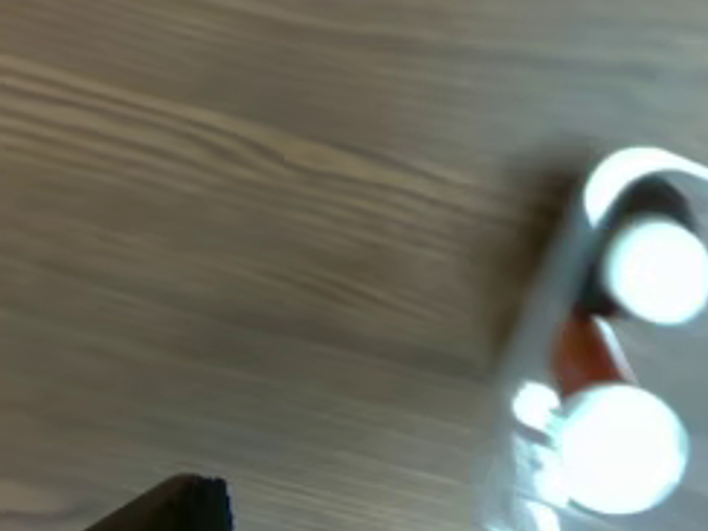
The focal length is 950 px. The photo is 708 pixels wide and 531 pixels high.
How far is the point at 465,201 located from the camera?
375mm

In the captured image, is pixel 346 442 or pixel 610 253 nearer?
pixel 610 253

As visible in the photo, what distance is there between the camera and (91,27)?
38.0 cm

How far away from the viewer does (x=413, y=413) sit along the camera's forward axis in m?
0.390

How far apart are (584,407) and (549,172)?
0.146 meters

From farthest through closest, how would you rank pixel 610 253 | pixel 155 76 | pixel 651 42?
pixel 155 76
pixel 651 42
pixel 610 253

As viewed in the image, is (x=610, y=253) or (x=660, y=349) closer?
(x=610, y=253)

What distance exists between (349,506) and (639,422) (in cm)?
18.4

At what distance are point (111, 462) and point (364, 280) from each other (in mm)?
122

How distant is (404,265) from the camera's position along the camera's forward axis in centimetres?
38.1

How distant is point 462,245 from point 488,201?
0.066ft

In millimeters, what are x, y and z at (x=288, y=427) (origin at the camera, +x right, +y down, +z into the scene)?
(-23, 64, 396)

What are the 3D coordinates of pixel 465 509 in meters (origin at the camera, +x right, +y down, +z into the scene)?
(0.047, 0.100, 0.393)

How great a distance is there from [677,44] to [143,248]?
0.224 metres

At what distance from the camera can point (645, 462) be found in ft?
0.785

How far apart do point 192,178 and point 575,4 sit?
164 millimetres

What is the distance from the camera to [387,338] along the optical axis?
0.386 m

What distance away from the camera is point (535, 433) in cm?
38.5

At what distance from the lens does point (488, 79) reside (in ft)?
1.202

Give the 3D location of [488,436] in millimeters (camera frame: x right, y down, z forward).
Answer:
(56, 70, 388)

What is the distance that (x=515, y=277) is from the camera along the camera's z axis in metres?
0.377

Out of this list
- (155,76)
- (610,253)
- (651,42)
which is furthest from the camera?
(155,76)
